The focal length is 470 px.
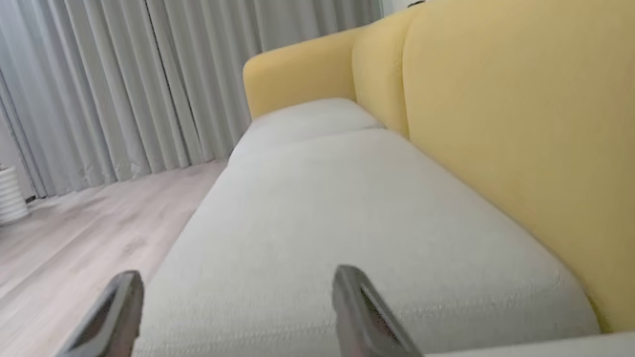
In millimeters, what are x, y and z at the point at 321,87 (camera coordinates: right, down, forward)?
(8, -496, 2740)

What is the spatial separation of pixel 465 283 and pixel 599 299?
14.6 cm

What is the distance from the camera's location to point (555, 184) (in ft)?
2.074

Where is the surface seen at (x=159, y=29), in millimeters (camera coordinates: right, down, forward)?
(-1148, -1089, 3455)

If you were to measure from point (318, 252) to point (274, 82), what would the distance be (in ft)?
7.400

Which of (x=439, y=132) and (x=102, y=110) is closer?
(x=439, y=132)

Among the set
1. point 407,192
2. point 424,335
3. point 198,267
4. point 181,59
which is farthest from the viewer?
point 181,59

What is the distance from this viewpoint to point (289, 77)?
275.3cm

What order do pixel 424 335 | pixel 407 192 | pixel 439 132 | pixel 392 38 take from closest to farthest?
1. pixel 424 335
2. pixel 407 192
3. pixel 439 132
4. pixel 392 38

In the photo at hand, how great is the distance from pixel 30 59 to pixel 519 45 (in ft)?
12.240

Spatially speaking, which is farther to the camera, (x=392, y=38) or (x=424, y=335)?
(x=392, y=38)

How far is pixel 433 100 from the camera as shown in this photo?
1.184m

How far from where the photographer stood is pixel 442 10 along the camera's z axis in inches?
45.01

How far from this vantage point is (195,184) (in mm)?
2953

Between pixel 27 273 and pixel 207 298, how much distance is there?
1736 mm

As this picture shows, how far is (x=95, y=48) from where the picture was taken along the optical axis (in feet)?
11.309

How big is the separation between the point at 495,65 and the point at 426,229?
29.7 centimetres

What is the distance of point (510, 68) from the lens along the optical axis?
73.5 centimetres

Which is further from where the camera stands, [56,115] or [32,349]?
[56,115]

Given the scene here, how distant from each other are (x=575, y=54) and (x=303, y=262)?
14.72 inches

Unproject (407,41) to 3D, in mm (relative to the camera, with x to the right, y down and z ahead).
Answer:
(239, -374, 1437)

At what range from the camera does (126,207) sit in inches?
106.19

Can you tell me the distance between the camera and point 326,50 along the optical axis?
2.701 meters
